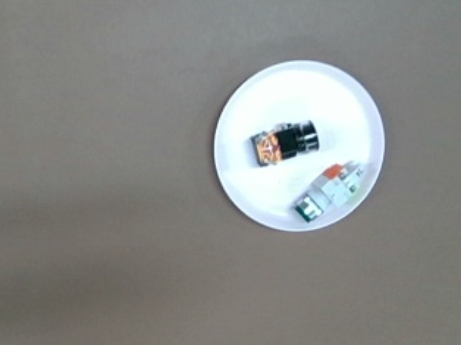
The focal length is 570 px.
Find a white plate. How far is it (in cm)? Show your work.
Pixel: (294, 91)
Edge pixels: (299, 60), (299, 231)
Size in the image = 231 - 60 = 171 px
Real size ≈ 18.5 cm
Distance = focal length × real size / size in the image = 570 × 18.5 / 171 = 61.7 cm
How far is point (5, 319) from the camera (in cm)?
66.1
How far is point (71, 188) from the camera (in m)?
0.639
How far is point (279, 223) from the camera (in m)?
0.631
